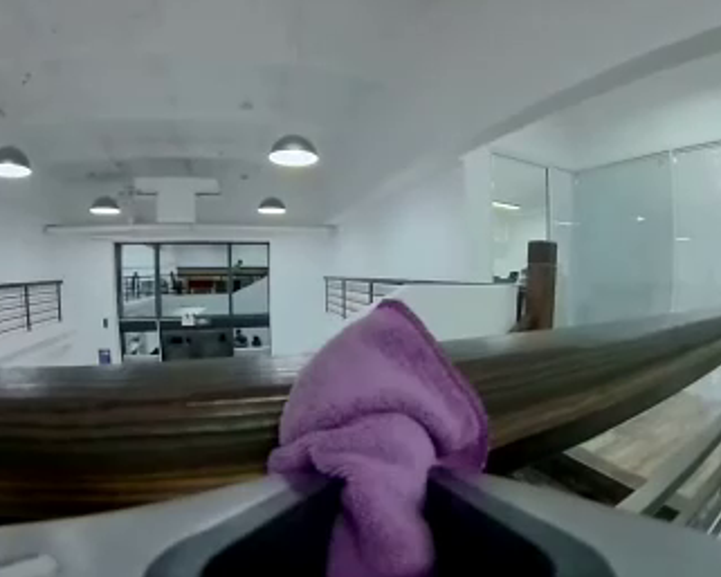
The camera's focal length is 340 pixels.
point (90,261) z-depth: 637.0 centimetres
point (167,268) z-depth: 717.8 centimetres
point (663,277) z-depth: 256.6 centimetres
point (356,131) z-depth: 493.5 centimetres
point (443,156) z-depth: 301.3 centimetres
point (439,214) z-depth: 355.4 centimetres
